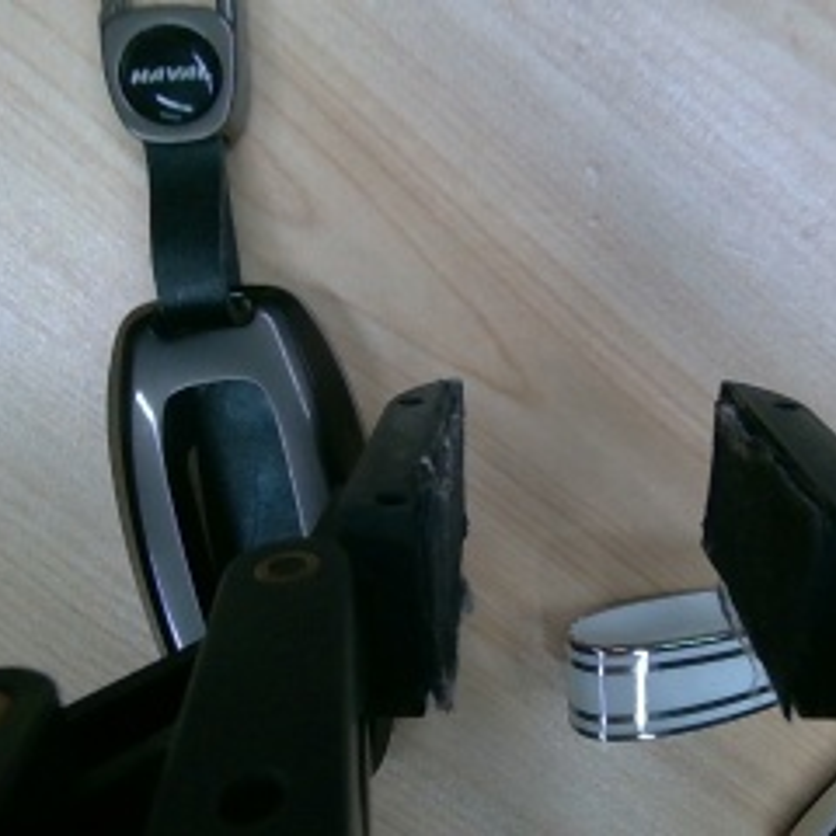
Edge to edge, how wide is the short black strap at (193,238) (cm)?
around 1.2 centimeters

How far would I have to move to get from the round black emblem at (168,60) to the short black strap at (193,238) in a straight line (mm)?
around 28 millimeters

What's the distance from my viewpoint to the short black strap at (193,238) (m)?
around 0.119 meters

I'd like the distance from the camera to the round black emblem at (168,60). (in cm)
around 11.7 centimeters

